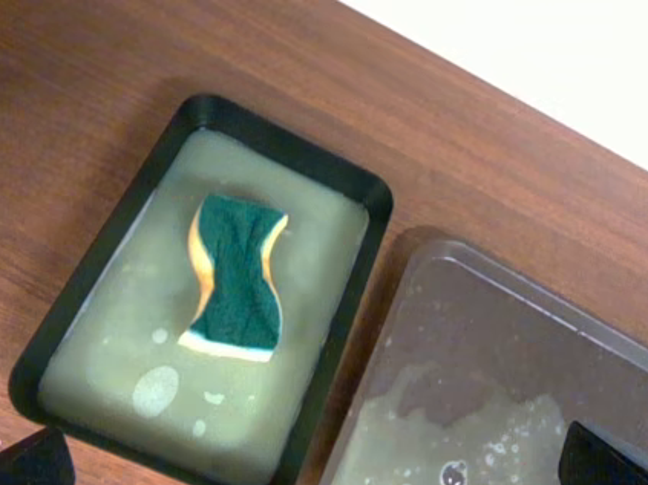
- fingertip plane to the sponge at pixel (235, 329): 22.5 centimeters.
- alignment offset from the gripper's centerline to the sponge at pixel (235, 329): Left by 5.9 centimeters and down by 11.4 centimeters.
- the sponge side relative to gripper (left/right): Left.
